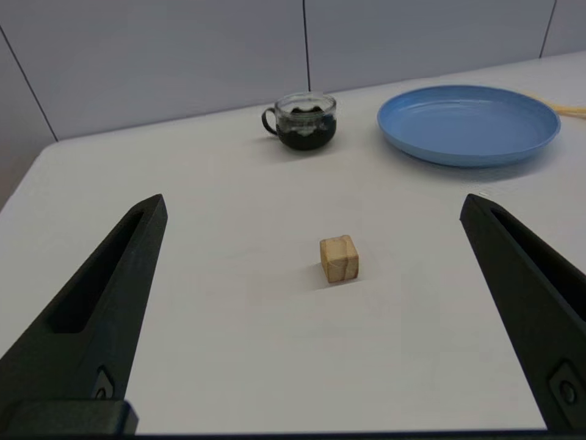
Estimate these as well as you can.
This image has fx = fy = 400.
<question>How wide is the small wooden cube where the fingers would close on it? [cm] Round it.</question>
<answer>3 cm</answer>
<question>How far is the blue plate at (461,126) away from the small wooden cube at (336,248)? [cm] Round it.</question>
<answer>29 cm</answer>
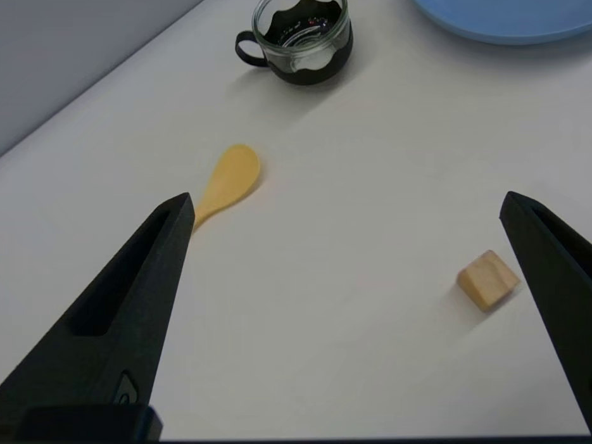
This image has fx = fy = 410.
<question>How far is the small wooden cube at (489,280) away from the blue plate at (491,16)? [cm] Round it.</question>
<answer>22 cm</answer>
